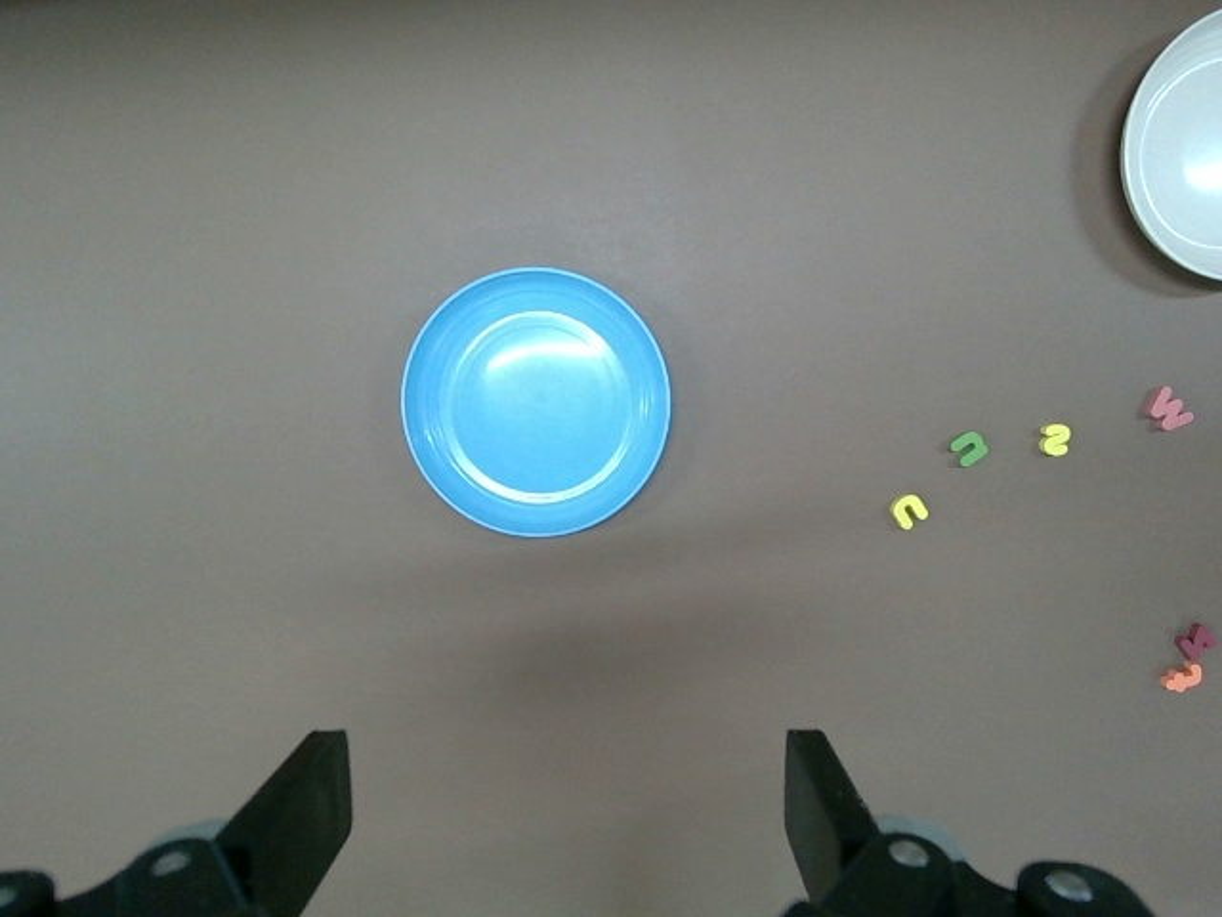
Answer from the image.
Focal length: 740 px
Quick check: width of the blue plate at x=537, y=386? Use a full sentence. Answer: The blue plate at x=537, y=386 is roughly 19.5 centimetres across.
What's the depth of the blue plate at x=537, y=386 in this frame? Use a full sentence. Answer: The blue plate at x=537, y=386 has a depth from the camera of 55.7 centimetres.
